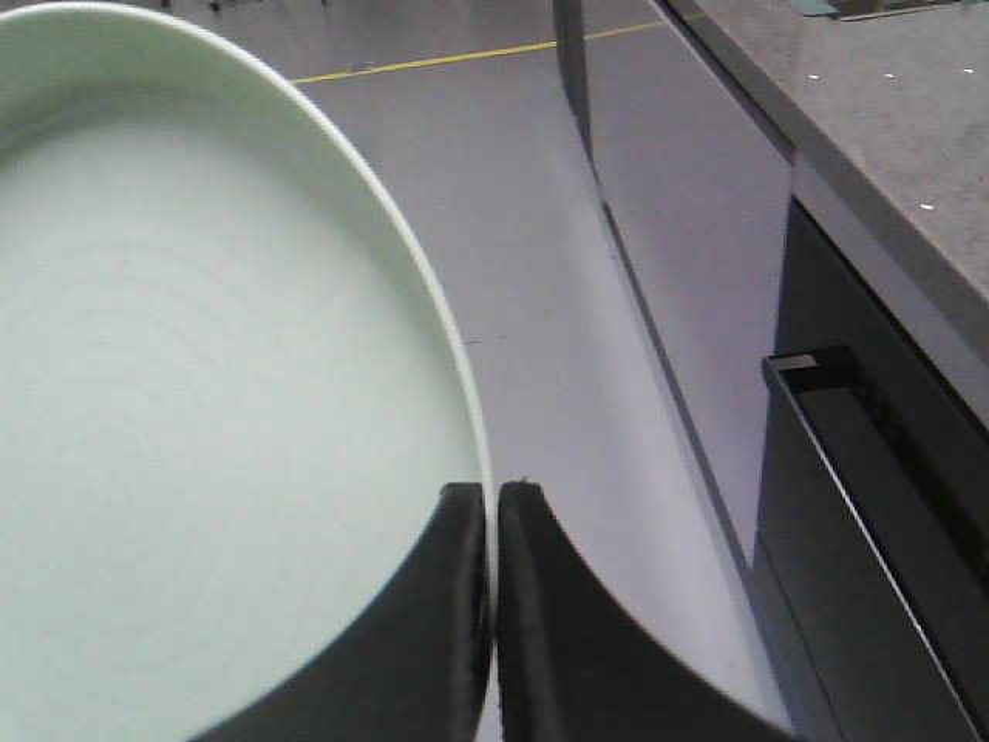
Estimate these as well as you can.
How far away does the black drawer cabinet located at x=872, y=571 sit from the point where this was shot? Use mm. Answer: 659 millimeters
